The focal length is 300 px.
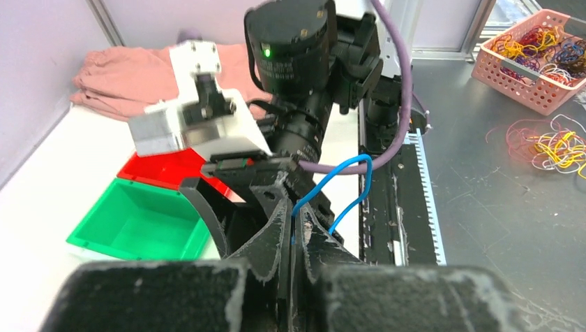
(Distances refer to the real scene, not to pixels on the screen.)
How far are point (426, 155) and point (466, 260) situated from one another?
0.711 ft

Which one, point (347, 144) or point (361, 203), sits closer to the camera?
point (361, 203)

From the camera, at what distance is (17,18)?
645 millimetres

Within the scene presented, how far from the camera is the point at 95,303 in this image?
0.102 ft

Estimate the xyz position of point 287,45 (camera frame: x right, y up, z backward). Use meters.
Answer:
(-0.004, 0.076, -0.189)

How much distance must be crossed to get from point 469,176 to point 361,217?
0.755 feet

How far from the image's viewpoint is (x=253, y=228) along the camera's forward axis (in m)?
0.25

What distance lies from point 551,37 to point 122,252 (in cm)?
105.6

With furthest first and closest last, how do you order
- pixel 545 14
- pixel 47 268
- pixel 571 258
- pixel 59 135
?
pixel 545 14
pixel 59 135
pixel 47 268
pixel 571 258

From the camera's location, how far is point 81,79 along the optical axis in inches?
28.88

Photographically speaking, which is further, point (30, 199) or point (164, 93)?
point (164, 93)

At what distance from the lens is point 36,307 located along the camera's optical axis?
45.8 centimetres

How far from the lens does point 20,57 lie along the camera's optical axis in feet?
2.15

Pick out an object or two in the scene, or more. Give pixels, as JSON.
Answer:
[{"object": "single blue strand", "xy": [345, 163]}]

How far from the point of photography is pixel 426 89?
0.73 metres

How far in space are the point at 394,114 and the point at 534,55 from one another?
1.383 feet

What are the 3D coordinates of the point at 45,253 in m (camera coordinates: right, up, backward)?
(-0.419, -0.148, -0.513)

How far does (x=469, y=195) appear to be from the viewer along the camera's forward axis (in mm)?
539
